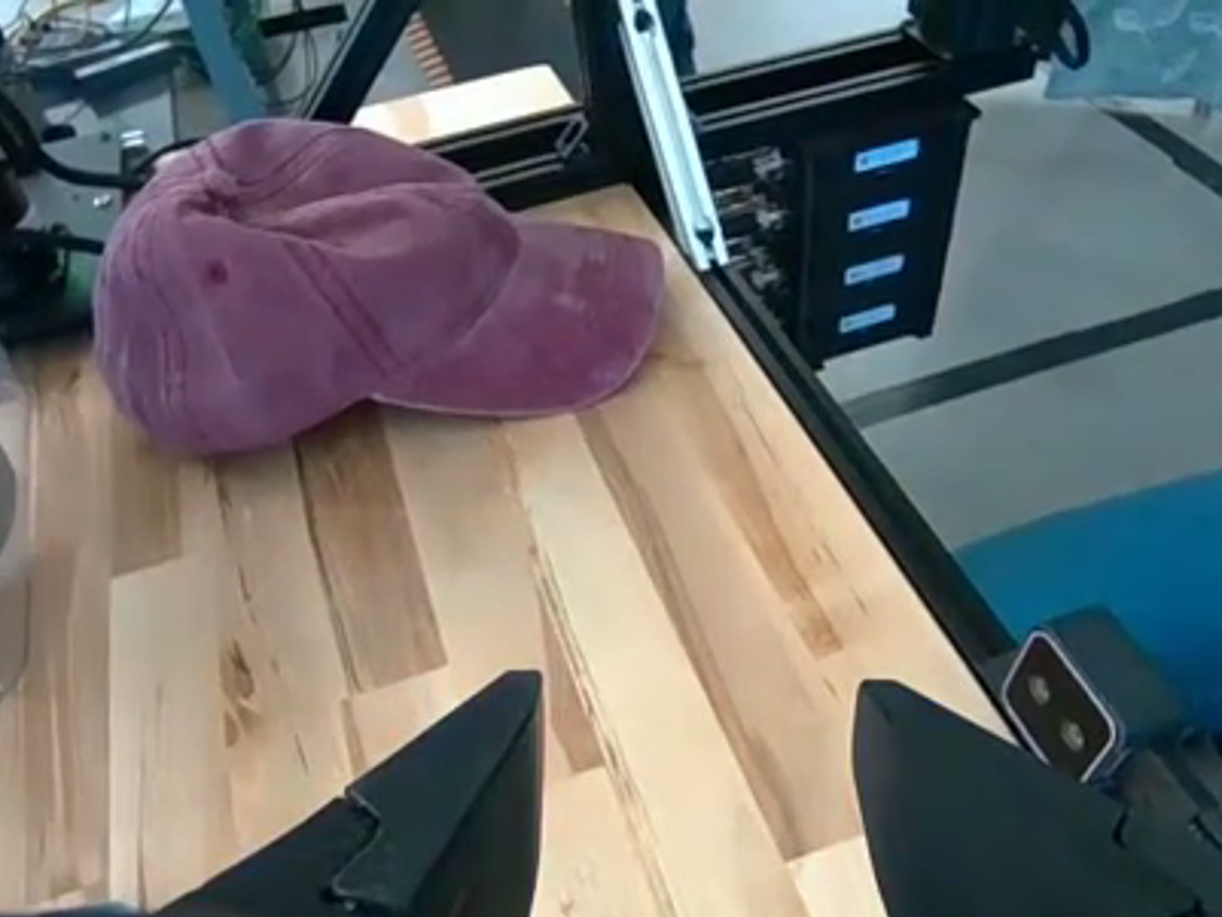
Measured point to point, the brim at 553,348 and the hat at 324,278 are 4 in apart.
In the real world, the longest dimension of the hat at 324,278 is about 10 in.
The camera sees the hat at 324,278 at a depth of 17 in.
